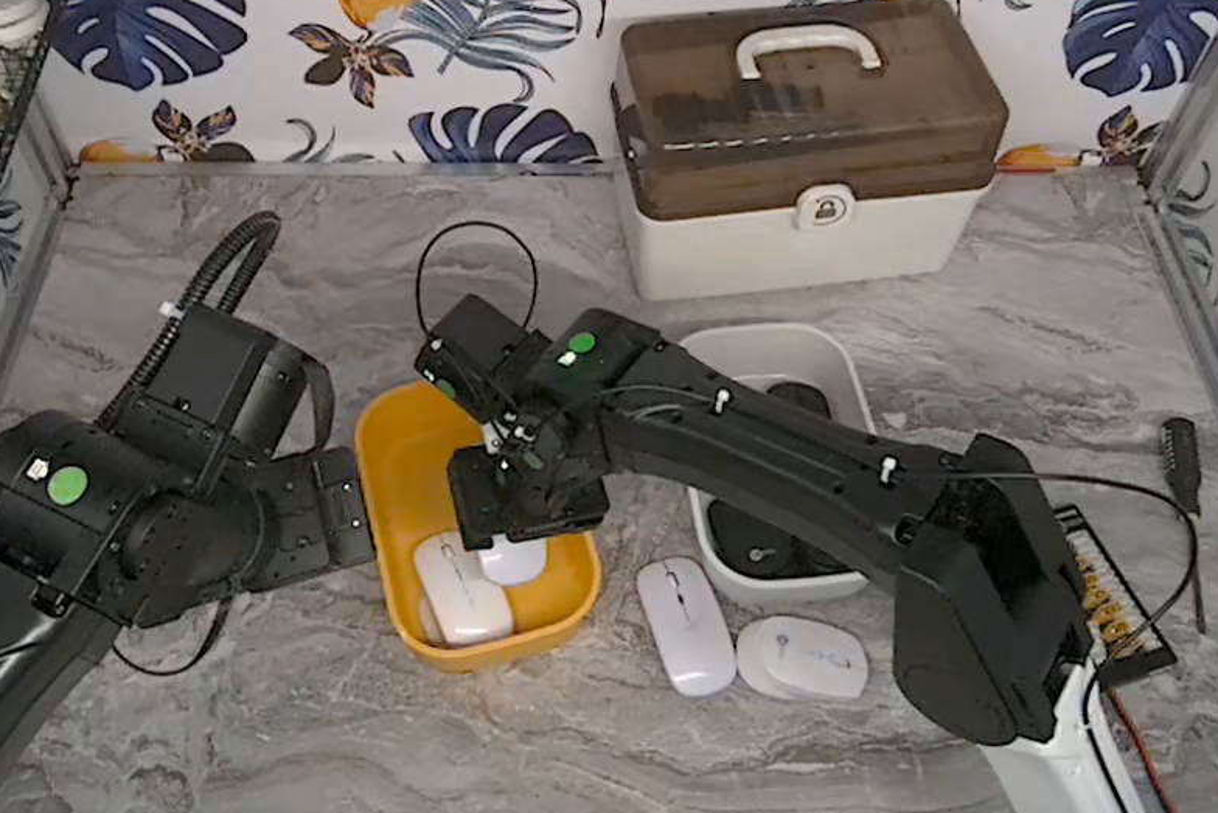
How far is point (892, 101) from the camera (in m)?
1.019
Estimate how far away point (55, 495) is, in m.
0.455
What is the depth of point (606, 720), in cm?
87.6
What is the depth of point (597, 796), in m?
0.844
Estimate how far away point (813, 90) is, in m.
0.995
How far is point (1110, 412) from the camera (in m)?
1.048
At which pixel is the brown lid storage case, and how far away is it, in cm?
(850, 137), 96.8 cm
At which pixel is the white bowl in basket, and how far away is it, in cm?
(11, 16), 83.7 cm
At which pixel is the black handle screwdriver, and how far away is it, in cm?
(1183, 434), 100.4 cm
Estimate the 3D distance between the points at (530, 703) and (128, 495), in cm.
51.4
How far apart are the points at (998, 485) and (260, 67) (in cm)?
86.6
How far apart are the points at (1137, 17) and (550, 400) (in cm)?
81.1
